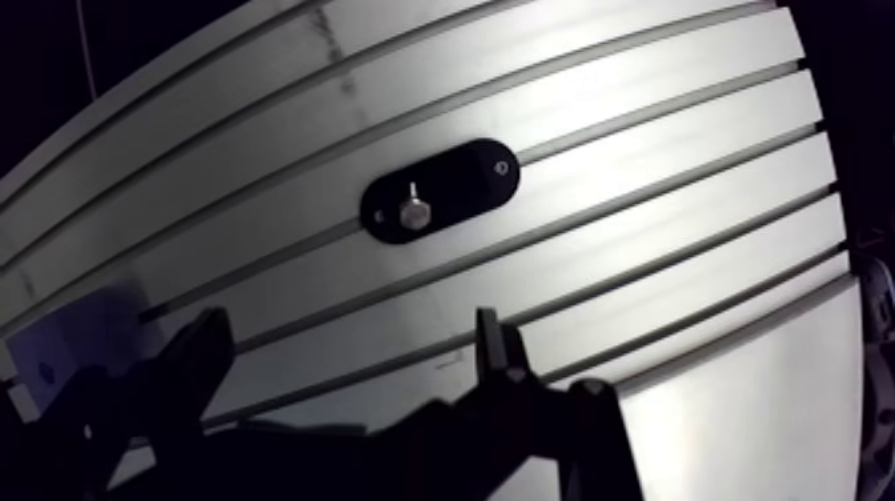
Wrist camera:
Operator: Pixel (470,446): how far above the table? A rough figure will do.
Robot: 24 cm
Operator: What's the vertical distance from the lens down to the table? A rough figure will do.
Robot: 33 cm
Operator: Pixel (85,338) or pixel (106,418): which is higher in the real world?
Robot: pixel (106,418)
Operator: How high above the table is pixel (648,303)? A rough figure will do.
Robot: 0 cm
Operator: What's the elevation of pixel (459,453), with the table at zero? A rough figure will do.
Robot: 24 cm
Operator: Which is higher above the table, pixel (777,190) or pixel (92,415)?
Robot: pixel (92,415)
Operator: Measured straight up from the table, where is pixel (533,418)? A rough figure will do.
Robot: 22 cm
